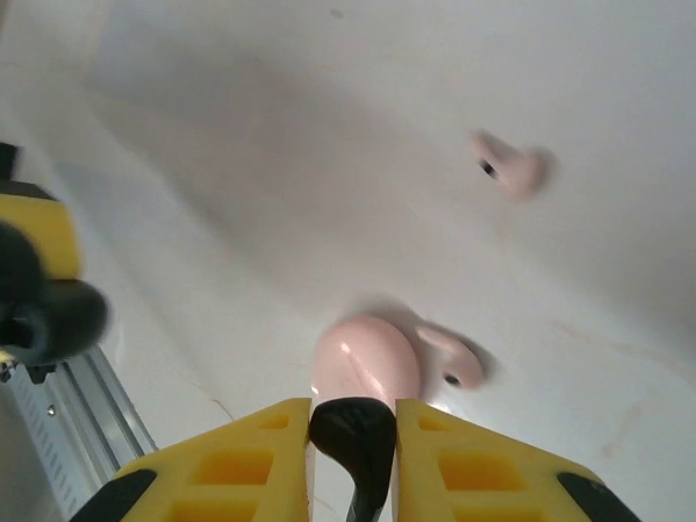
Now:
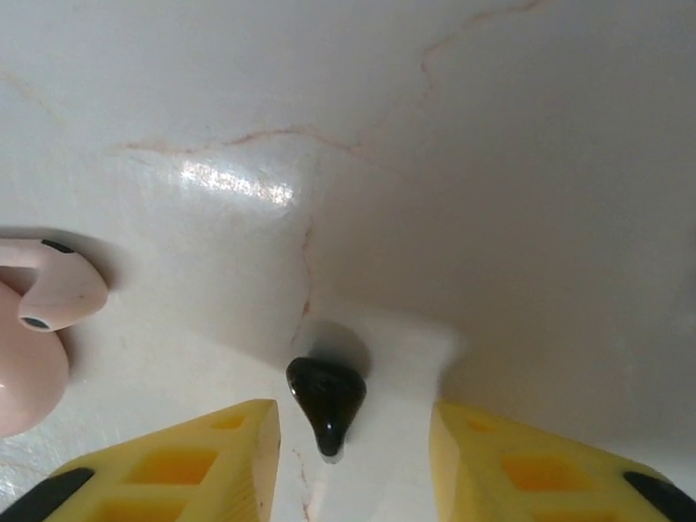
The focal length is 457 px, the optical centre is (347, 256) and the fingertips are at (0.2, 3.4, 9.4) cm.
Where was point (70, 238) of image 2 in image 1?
[472, 345]
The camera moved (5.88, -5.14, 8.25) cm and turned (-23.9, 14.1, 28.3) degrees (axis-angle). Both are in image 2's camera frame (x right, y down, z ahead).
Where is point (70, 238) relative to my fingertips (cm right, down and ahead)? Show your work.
Match in image 1: (472, 345)
Lens distortion: small
Corrected for the turn = (472, 345) rotated by (23.9, -14.1, -28.3) degrees = (341, 116)
Shift in x = 341 - 70 = 271 px
Pixels from centre = 341 - 347 = -6 px
Depth = (focal length * move right - pixels from centre * move ahead) / shift = (457 * 5.88 - (-6) * 8.25) / 271 = (2687.16 - (-49.5)) / 271 = 2736.66 / 271 = 10.1 cm
Right of the camera = (x - centre x) * depth / focal length = (70 - 347) * 10.1 / 457 = -6.1 cm
Down from the camera = (y - centre y) * depth / focal length = (238 - 256) * 10.1 / 457 = -0.4 cm
Offset = (right, down, depth) - fingertips = (-6.1, -0.4, 10.1) - (0.2, 3.4, 9.4) = (-6.3, -3.8, 0.7) cm
Between the fingers? no
